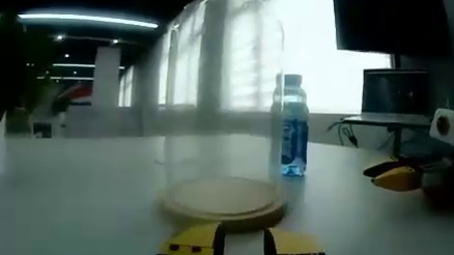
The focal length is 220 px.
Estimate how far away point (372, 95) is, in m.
1.014
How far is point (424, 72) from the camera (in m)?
0.806
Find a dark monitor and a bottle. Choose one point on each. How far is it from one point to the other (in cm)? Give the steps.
Dark monitor: pixel (380, 19), depth ≈ 80.6 cm
Bottle: pixel (295, 110), depth ≈ 44.1 cm
Offset in the image plane ≈ 70.8 cm
Depth offset = 80.6 - 44.1 = 36.5 cm
Distance = √(offset in the image plane² + depth offset²) = √(70.8² + 36.5²) = 79.7 cm
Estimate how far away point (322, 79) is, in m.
1.479
